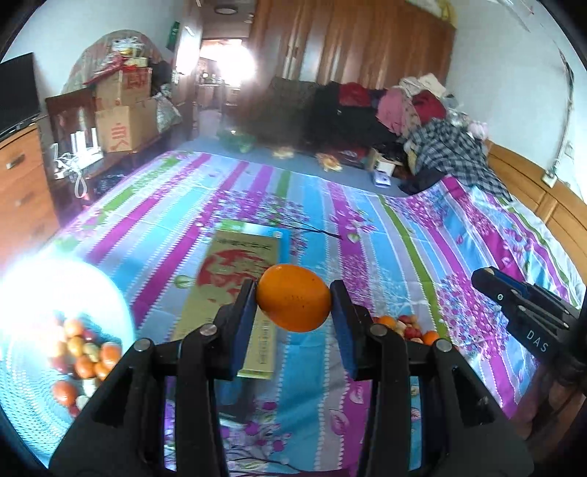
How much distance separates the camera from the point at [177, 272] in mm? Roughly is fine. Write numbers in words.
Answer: Four hundred thirty-one millimetres.
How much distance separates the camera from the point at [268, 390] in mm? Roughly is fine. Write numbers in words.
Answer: Two hundred eighty-one millimetres.
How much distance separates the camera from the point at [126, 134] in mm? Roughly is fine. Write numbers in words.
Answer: One thousand ninety-seven millimetres.
